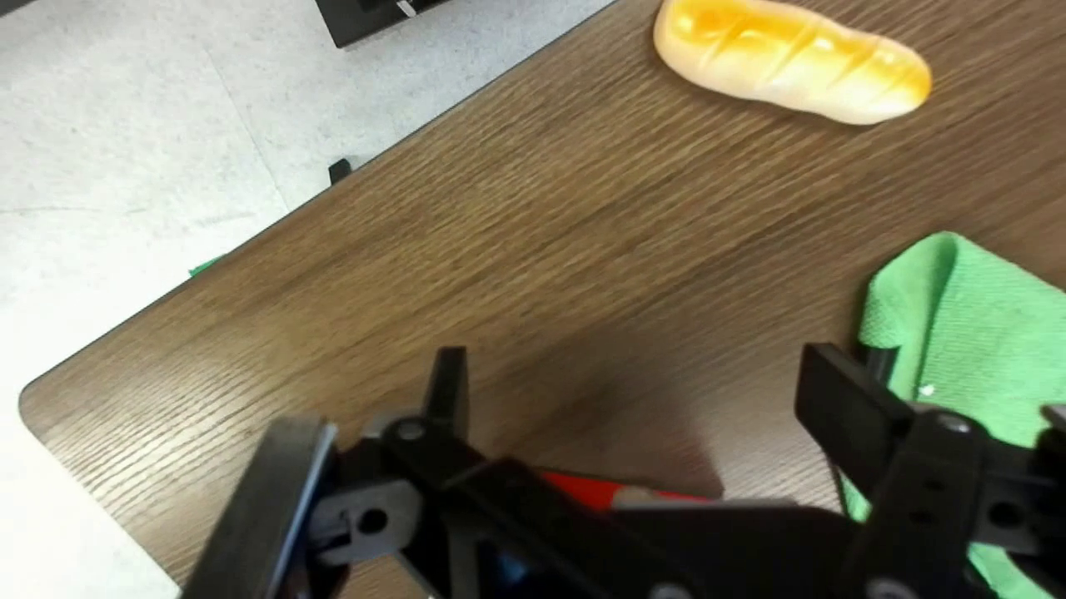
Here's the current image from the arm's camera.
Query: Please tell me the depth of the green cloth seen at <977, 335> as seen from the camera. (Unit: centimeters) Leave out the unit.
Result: 24
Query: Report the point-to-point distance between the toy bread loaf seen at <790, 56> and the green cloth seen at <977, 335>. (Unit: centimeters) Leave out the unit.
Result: 14
